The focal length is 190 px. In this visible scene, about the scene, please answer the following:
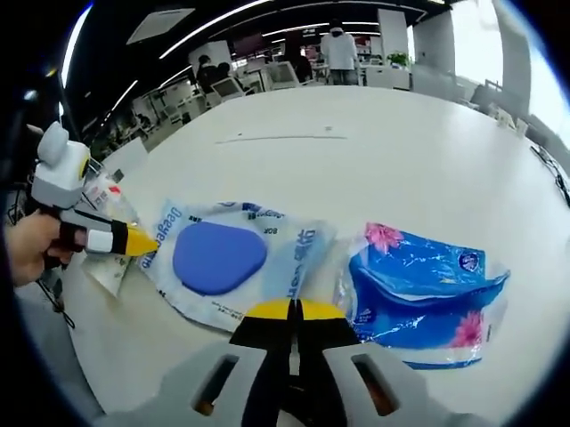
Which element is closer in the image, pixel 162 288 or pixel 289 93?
pixel 162 288

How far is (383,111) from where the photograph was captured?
1.238 ft

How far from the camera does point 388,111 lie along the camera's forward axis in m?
0.379

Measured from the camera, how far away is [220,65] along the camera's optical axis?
6.200ft

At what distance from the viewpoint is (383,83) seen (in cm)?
195.5

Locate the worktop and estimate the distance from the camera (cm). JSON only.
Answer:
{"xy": [401, 169], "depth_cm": 21.7}

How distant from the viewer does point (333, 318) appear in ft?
0.277

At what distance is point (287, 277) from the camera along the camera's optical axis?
13.8 centimetres

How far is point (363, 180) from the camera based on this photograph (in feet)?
0.698

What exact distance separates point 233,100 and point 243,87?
6.349 ft

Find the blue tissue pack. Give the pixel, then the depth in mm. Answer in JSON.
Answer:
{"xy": [423, 289], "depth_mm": 106}

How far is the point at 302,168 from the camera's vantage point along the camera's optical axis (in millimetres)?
249

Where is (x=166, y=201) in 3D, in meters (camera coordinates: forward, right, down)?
(0.219, -0.179, -0.021)

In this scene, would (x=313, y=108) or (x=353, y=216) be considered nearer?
(x=353, y=216)

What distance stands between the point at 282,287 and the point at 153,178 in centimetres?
42.7

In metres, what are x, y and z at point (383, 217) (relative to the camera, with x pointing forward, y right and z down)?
(0.171, 0.089, 0.001)

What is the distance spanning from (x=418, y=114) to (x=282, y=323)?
542mm

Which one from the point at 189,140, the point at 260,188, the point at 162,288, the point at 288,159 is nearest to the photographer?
the point at 162,288

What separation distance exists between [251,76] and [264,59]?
418mm

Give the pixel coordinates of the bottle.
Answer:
[111, 200]
